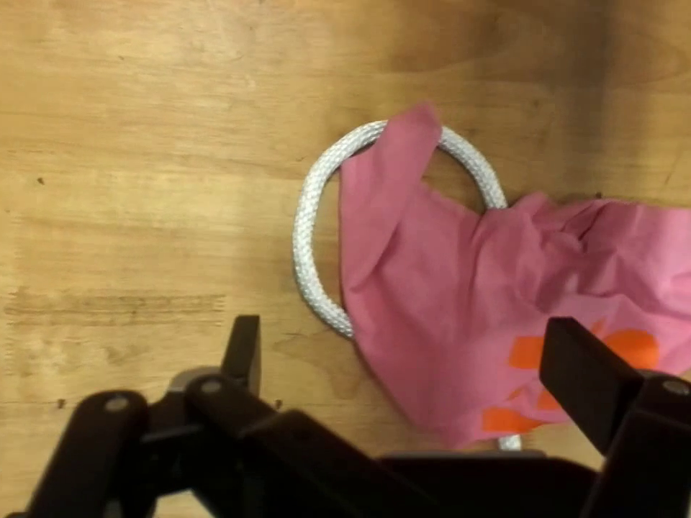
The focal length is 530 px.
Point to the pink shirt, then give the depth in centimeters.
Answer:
(453, 288), 35.8 centimeters

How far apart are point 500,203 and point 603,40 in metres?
0.141

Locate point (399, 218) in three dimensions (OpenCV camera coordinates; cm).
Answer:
(3.5, -2.7, 35.4)

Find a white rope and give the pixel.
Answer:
(304, 231)

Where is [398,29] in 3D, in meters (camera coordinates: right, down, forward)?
(0.036, -0.157, 0.367)

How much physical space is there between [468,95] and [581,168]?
9.6 centimetres

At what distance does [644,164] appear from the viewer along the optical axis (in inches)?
15.59

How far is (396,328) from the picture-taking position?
0.347 meters

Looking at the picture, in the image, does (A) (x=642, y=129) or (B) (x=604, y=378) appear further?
(A) (x=642, y=129)

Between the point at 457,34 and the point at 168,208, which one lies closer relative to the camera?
the point at 168,208

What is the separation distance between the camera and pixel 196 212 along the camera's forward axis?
0.342 meters

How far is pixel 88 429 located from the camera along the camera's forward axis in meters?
0.096

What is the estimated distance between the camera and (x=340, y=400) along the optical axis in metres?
0.357

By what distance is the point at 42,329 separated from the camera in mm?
324

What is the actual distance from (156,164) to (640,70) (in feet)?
1.136

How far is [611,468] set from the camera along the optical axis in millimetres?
87

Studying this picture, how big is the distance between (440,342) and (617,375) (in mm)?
211

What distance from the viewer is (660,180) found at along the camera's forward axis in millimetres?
398

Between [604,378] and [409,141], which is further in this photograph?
[409,141]
